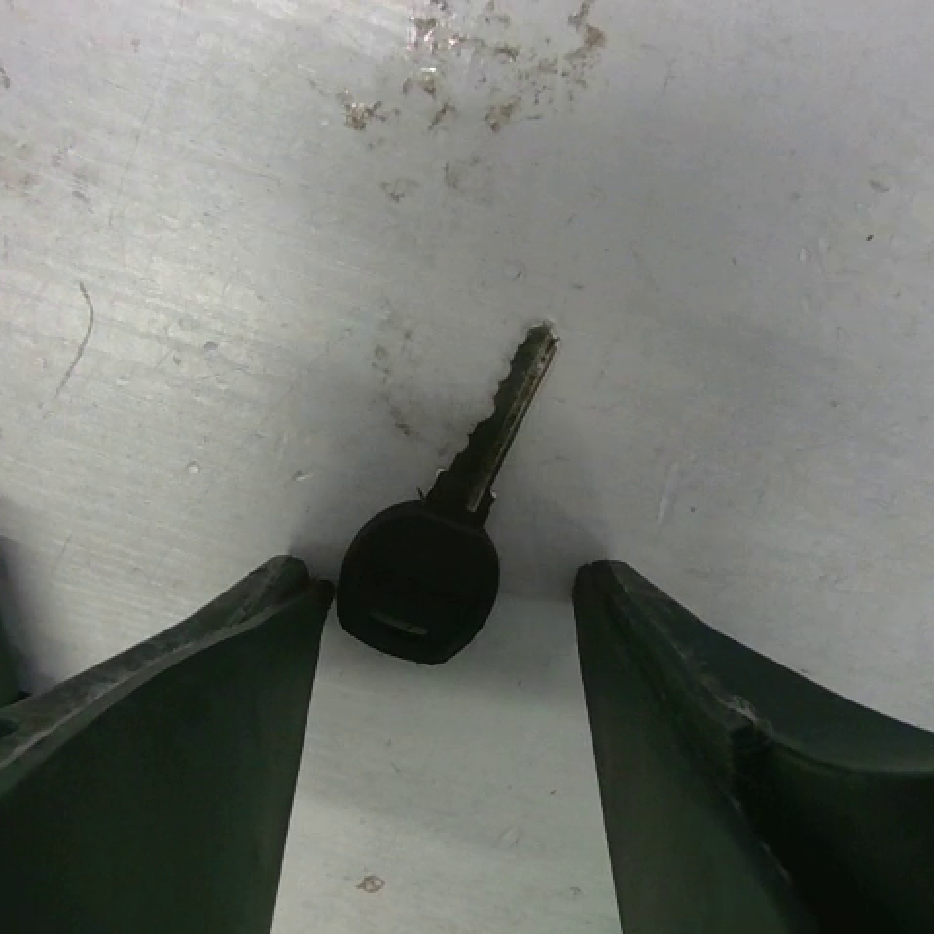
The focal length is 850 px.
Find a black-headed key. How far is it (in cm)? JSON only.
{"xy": [442, 547], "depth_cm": 14.1}
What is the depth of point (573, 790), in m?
0.170
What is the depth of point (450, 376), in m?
0.135
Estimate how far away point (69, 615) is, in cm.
15.5
